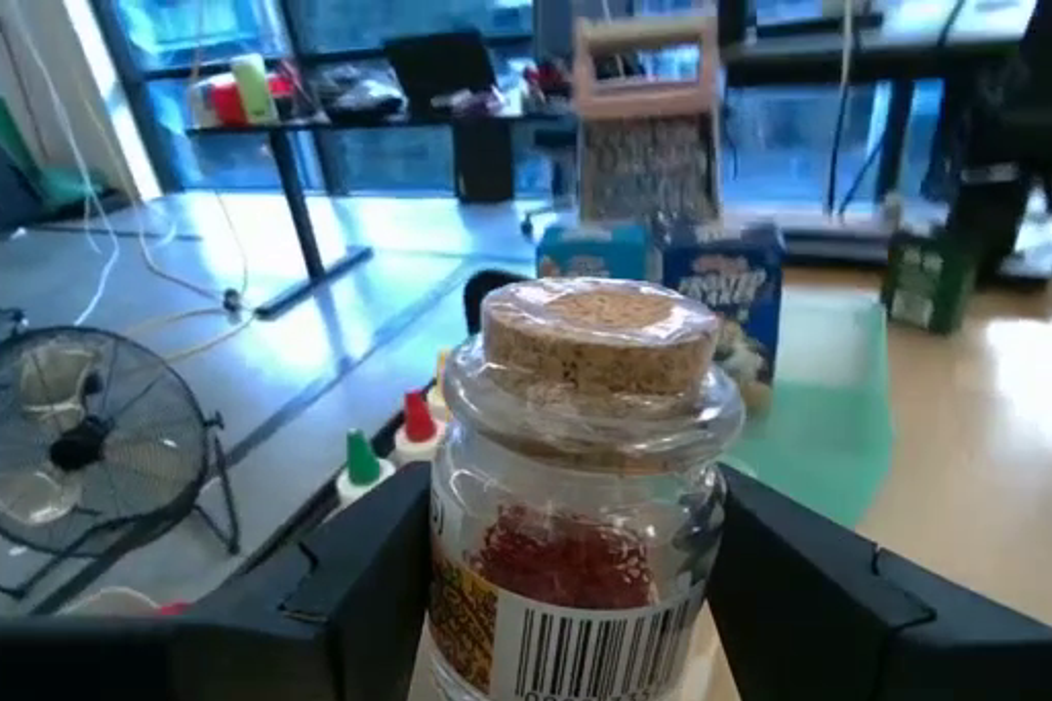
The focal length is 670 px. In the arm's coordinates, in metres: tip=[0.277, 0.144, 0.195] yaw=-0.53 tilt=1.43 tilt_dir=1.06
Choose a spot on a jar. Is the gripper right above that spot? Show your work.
Jar: pixel (579, 492)
Going straight down, the gripper lands at: (561, 491)
Gap right in the image ≈ 0.002 m
Gap up in the image ≈ -0.025 m
Image right, in the arm's axes = (cos(yaw), sin(yaw)) = (cos(-0.53), sin(-0.53)) = (0.863, -0.506)
Image up, in the arm's axes = (-sin(yaw), cos(yaw)) = (0.506, 0.863)
Move = gap right * image right + gap up * image up = 0.002 * (0.863, -0.506) + (-0.025) * (0.506, 0.863) = (-0.011, -0.023) m
New position = tip + move = (0.277, 0.144) + (-0.011, -0.023) = (0.266, 0.121) m
Distance to move = sqrt((-0.011)^2 + (-0.023)^2) = 0.025 m
Lined up (within 0.02 m)? 0.025 >= 0.02, so no
